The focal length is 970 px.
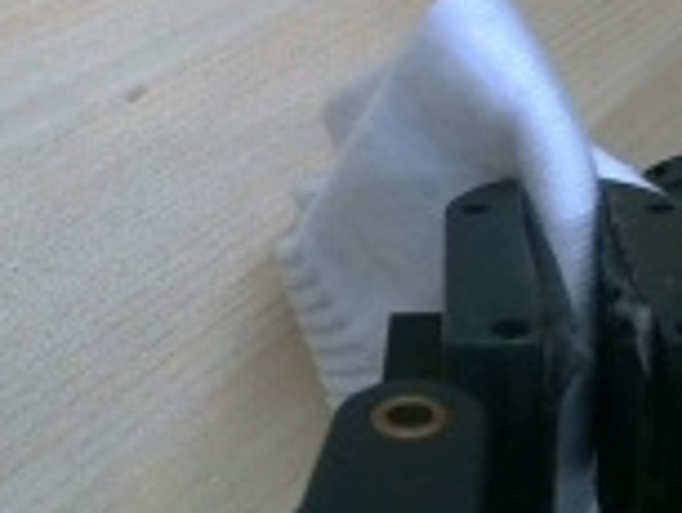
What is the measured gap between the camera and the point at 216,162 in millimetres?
179

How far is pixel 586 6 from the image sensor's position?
0.221 meters

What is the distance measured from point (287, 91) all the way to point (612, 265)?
10.9cm

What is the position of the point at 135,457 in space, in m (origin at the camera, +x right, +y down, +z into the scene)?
(-0.031, 0.031, 0.158)

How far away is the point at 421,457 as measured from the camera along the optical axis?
0.065 m

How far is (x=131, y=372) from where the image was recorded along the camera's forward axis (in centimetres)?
16.2

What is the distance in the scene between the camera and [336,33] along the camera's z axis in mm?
197

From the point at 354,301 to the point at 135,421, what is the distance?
1.55 inches

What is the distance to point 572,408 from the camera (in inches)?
3.54

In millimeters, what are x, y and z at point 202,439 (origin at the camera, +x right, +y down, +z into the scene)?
(-21, 29, 162)

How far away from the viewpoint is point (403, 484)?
0.062m

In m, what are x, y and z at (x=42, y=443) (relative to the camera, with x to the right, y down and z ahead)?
(-0.044, 0.028, 0.155)

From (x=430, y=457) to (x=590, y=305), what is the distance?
0.035 metres

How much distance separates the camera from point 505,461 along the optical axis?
0.251ft

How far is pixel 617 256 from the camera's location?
9.0cm

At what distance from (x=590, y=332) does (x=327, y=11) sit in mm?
124

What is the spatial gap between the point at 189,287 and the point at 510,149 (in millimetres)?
85
